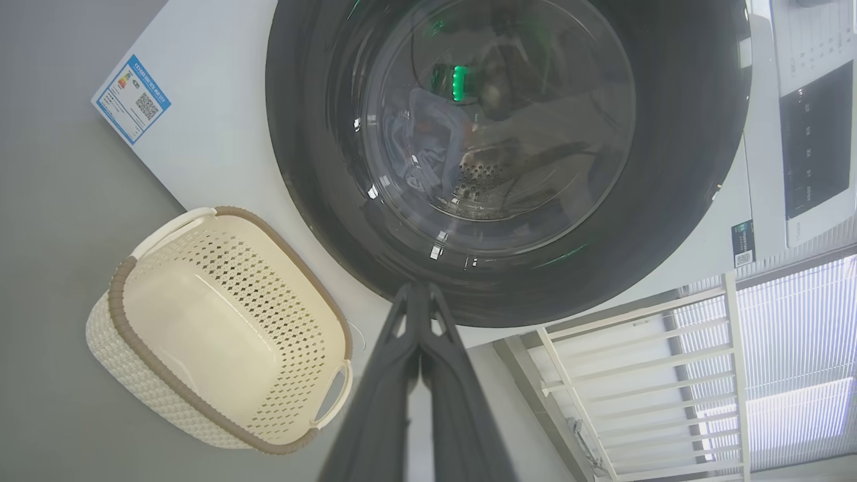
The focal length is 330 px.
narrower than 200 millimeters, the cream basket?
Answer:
no
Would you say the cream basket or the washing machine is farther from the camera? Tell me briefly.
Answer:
The more distant is the cream basket.
